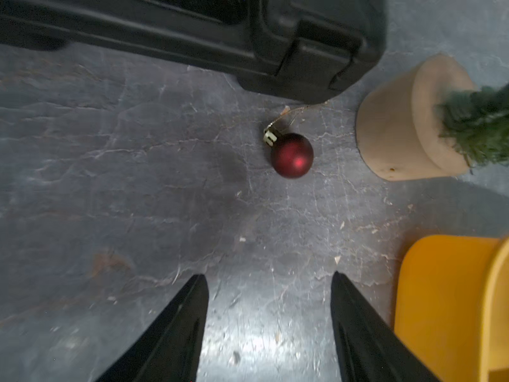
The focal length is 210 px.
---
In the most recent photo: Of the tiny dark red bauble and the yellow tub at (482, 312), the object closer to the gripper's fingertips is the tiny dark red bauble.
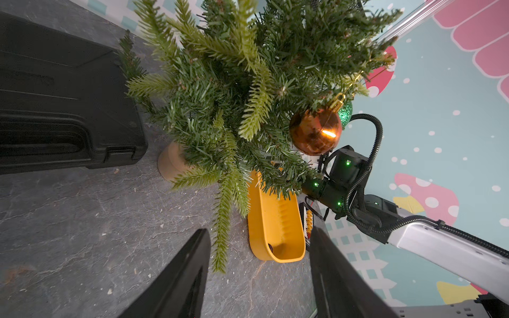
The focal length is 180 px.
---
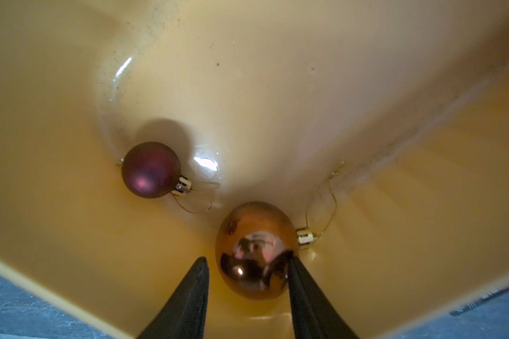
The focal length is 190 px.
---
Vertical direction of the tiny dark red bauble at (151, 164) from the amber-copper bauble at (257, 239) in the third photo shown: up
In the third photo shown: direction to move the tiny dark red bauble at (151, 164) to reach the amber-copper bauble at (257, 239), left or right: right
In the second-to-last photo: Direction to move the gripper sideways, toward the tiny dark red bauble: right.
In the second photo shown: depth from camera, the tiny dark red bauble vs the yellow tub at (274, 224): closer
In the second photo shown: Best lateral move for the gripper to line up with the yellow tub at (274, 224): right.
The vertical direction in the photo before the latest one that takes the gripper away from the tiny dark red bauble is down.
